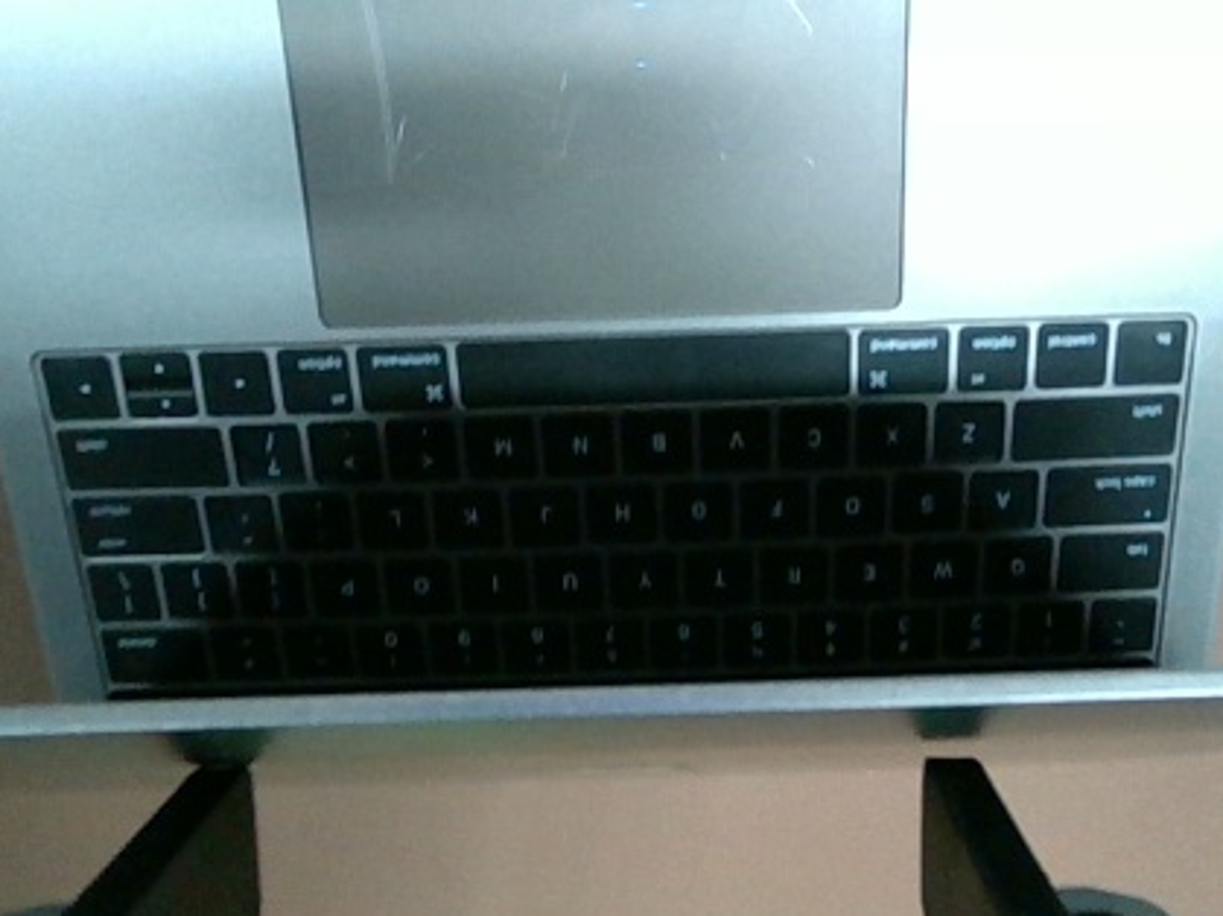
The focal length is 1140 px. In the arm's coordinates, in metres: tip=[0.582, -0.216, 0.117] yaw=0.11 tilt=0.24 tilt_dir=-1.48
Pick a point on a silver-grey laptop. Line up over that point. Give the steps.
Silver-grey laptop: pixel (693, 310)
Spot straight below the gripper: (623, 462)
Offset right in the image ≈ 0.017 m
Offset up in the image ≈ 0.037 m
Image right, in the arm's axes = (cos(yaw), sin(yaw)) = (cos(0.11), sin(0.11)) = (0.994, 0.110)
Image up, in the arm's axes = (-sin(yaw), cos(yaw)) = (-0.110, 0.994)
Move = offset right × image right + offset up × image up = 0.017 × (0.994, 0.110) + 0.037 × (-0.110, 0.994) = (0.013, 0.039) m
New position = tip + move = (0.582, -0.216) + (0.013, 0.039) = (0.595, -0.177) m
Distance to move = √(0.013² + 0.039²) = 0.041 m
Already lined up (within 0.02 m)? 0.041 ≥ 0.02, so no
